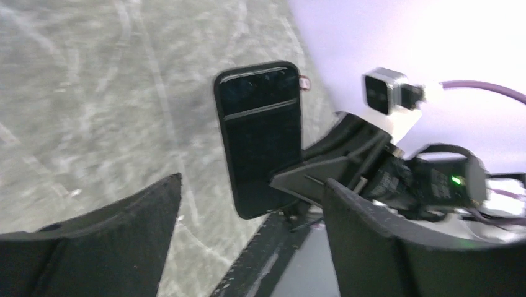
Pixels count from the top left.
Prompt: Any idea how wide the black phone is?
Response: I'd put it at 7.3 cm.

Prompt: Tell me the distance from the viewpoint to the black phone.
Response: I'd estimate 21.7 cm.

